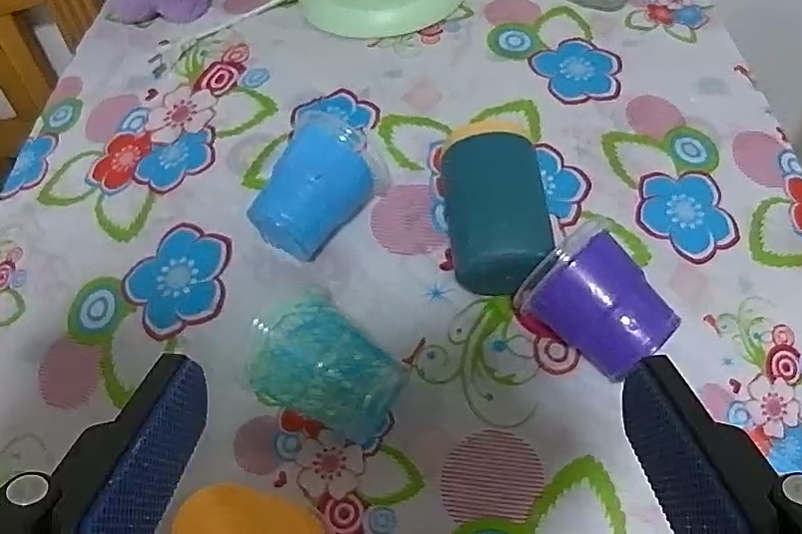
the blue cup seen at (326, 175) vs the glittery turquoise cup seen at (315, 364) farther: The blue cup.
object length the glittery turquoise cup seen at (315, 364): 81 mm.
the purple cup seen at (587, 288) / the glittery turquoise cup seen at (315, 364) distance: 149 mm.
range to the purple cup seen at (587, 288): 320 mm.
